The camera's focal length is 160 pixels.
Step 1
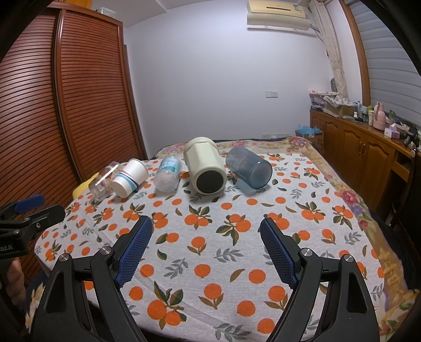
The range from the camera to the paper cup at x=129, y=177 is 34.8 centimetres.
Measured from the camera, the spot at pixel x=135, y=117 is 133.6 centimetres away.
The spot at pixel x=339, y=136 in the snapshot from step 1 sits 122.4 centimetres from the camera.
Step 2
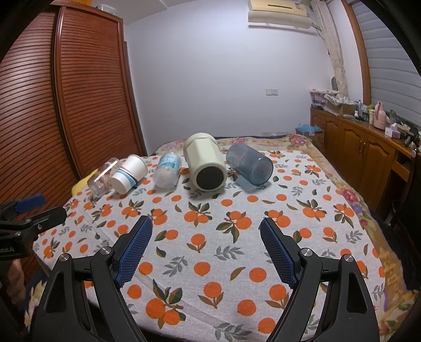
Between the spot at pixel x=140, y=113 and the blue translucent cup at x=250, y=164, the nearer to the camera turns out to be the blue translucent cup at x=250, y=164.
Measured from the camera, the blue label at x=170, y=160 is 35.4 centimetres away.
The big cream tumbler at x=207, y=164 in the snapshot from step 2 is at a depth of 29.1 centimetres.
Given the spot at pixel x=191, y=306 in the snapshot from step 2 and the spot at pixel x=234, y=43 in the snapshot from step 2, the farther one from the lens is the spot at pixel x=234, y=43 in the snapshot from step 2.
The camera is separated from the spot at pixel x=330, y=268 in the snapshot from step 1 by 5.6 centimetres.
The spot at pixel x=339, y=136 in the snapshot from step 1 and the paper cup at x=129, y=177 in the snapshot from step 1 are 183.9 centimetres apart.
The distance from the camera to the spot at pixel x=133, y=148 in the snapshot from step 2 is 128.4 centimetres.
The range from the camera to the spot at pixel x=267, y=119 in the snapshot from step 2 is 204.7 centimetres.
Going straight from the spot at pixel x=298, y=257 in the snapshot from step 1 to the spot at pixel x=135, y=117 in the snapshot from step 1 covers 156.0 centimetres.
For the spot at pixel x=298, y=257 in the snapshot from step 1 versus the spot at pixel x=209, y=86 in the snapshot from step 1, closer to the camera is the spot at pixel x=298, y=257 in the snapshot from step 1.
